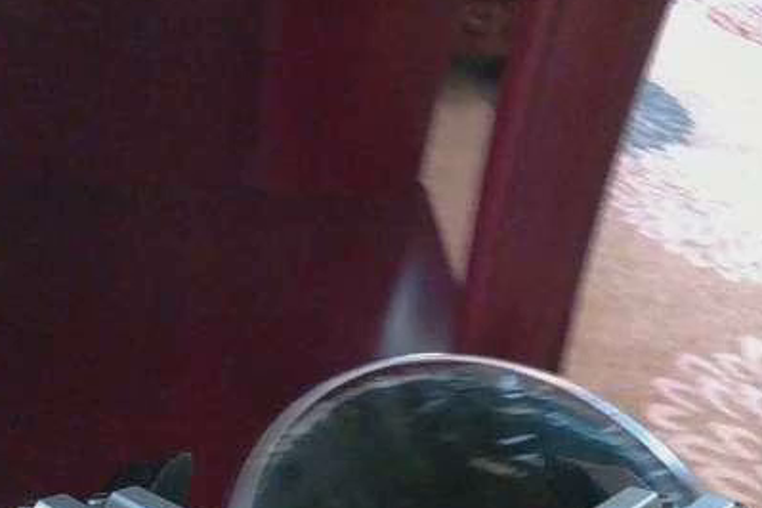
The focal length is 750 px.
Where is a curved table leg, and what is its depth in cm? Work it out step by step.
Location: (571, 83)
Opposite edges: (509, 62), (630, 103)
Size in the image = √((630 − 509)² + (103 − 62)²) = 128 px
Actual size ≈ 6.8 cm
Distance = focal length × actual size / size in the image = 750 × 6.8 / 128 = 39.8 cm
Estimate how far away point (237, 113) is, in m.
0.751
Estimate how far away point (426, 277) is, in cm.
75.7
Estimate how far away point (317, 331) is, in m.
0.683
